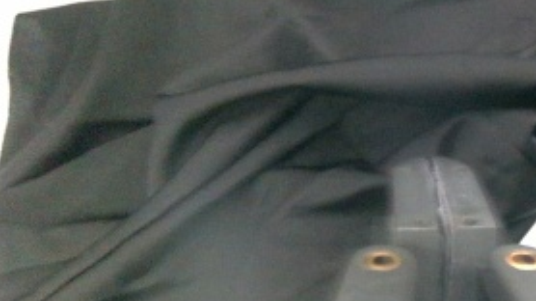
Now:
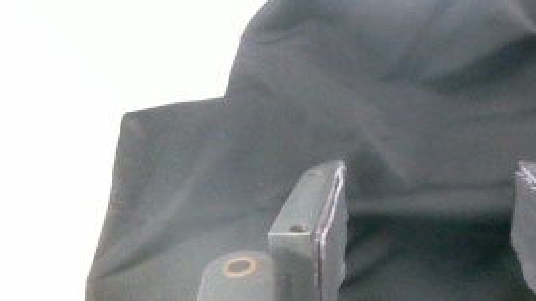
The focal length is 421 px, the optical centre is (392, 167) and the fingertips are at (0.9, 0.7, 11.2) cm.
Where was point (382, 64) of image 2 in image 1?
out of view
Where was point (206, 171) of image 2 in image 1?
[109, 68]
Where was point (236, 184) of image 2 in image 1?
[145, 79]
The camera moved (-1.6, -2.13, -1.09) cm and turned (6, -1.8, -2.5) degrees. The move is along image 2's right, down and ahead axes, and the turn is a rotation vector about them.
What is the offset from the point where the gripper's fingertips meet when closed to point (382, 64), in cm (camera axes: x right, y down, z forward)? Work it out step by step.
In image 1: out of view, so can't triangulate
Depth by eye ≈ 18.2 cm
Right of the camera = (x - centre x) * depth / focal length = (382 - 392) * 18.2 / 421 = -0.4 cm
Down from the camera = (y - centre y) * depth / focal length = (64 - 167) * 18.2 / 421 = -4.5 cm
From the fingertips = (right, down, depth) - fingertips = (-0.4, -4.5, 18.2) - (0.9, 0.7, 11.2) = (-1.3, -5.2, 7.0) cm
Between the fingers? no
